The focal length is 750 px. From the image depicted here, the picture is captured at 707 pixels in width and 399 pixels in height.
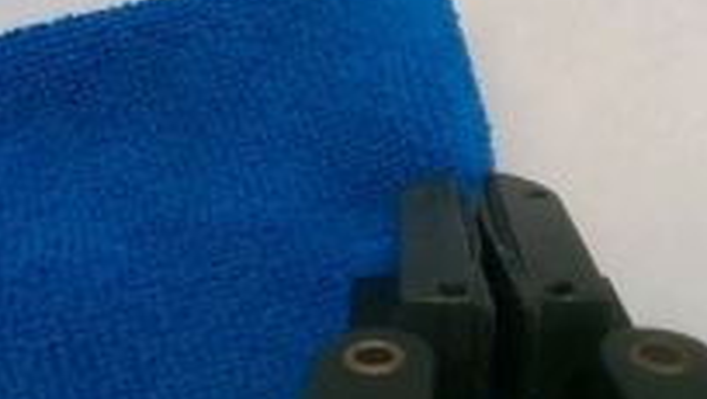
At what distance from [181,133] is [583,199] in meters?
0.09

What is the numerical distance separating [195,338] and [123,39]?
4.5 centimetres

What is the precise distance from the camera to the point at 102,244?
10.2cm

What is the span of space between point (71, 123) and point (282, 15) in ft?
0.11

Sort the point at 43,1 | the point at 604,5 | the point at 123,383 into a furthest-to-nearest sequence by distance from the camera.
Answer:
1. the point at 604,5
2. the point at 43,1
3. the point at 123,383

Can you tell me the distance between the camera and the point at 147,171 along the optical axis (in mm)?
106

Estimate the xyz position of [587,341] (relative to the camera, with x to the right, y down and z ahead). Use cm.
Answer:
(2.3, 1.4, 7.3)

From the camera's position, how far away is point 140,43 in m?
0.11

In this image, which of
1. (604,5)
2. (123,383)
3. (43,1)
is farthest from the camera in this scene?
(604,5)

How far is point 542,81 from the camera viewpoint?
0.16 m

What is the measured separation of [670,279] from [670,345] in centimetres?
8.8

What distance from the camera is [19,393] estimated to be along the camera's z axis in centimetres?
9.5

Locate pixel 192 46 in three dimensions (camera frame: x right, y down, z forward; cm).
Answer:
(-2.3, -2.2, 11.2)

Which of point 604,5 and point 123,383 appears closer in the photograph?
point 123,383

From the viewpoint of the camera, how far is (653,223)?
0.15 metres

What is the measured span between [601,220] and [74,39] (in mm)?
103

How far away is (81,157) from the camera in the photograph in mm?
107

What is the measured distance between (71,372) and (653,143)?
0.12 metres

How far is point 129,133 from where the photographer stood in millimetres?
108

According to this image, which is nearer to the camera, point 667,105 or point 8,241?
point 8,241

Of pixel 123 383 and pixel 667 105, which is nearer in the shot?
pixel 123 383

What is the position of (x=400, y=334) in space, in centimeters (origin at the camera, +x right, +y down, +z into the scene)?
(0.5, 1.3, 7.2)

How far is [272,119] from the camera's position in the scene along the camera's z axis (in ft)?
0.35
